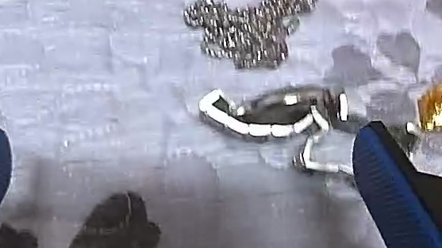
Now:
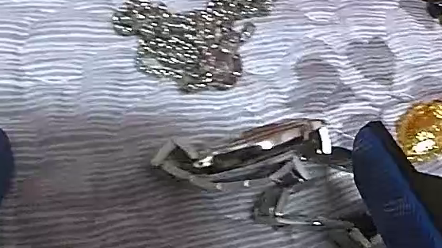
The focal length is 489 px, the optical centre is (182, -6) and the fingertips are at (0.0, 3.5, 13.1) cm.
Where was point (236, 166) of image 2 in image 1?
[274, 121]
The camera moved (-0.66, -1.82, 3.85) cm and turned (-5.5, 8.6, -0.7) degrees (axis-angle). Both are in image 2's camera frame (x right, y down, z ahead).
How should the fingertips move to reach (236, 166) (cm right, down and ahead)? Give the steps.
In image 1: (274, 121)
Lens distortion: small
With the camera's turn undone = (274, 121) rotated by (5.5, -8.6, 0.7) degrees = (197, 71)
Parallax in y = 71 - 166 = -95 px
Pixels from centre = 71 - (-6) = 77 px
Depth = (focal length × move down - pixels from centre × move ahead) / parallax = (489 × (-1.82) - 77 × 3.85) / (-95) = (-889.98 - 296.45) / (-95) = -1186.43 / (-95) = 12.5 cm
Right of the camera ≈ 1.4 cm
Down from the camera ≈ 4.6 cm
Offset = (right, down, depth) - fingertips = (1.4, 4.6, 12.5) - (0.0, 3.5, 13.1) = (1.4, 1.1, -0.6) cm
If I closed now, would that point be between the fingertips? yes
